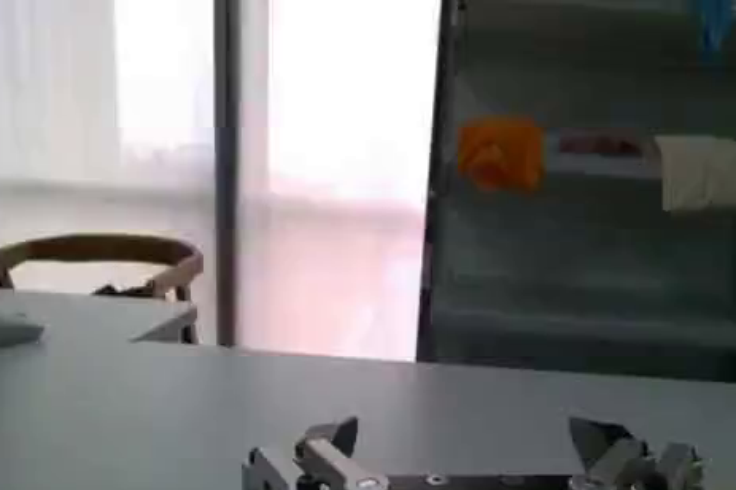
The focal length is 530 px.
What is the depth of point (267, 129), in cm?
171.8
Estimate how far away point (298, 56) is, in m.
1.670
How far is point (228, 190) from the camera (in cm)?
175.1
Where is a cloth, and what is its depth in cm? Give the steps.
Pixel: (706, 161)
Edge pixels: (704, 137), (704, 209)
Apparent span = 209 − 137 = 72 px
Actual span ≈ 15.4 cm
Depth = focal length × actual span ÷ apparent span = 530 × 15.4 ÷ 72 = 113.4 cm
